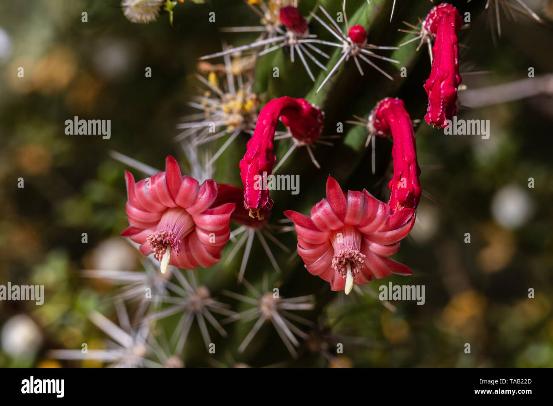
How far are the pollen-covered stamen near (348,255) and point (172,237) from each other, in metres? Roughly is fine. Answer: ~0.06 m
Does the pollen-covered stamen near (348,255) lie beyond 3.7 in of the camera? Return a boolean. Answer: True
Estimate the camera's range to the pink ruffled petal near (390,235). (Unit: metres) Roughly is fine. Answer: ~0.22 m
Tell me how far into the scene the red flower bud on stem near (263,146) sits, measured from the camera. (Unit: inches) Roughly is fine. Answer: ~9 in
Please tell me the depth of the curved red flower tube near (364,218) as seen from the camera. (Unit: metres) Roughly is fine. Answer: ~0.22 m
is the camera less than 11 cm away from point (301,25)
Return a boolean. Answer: False
